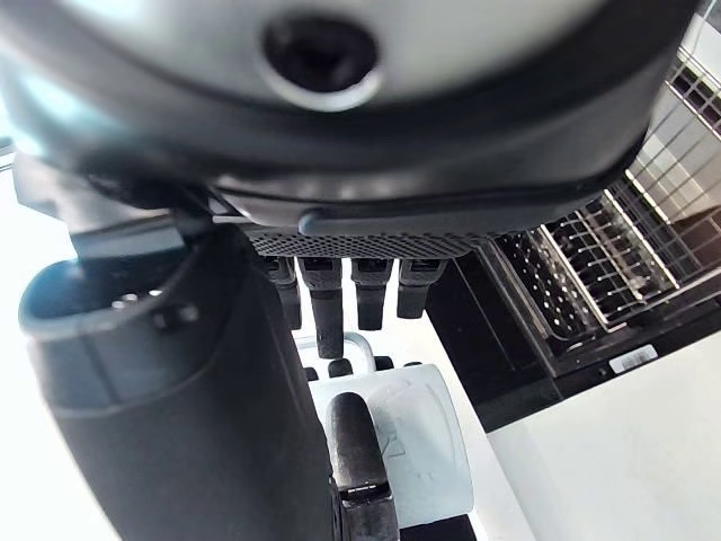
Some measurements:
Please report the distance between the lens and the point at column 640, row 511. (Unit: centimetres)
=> 28.2
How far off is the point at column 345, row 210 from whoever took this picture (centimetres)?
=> 6.1
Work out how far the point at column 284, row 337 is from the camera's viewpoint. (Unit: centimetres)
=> 6.8
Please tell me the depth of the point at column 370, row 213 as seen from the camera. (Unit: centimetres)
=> 6.2
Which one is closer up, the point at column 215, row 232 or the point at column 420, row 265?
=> point at column 215, row 232
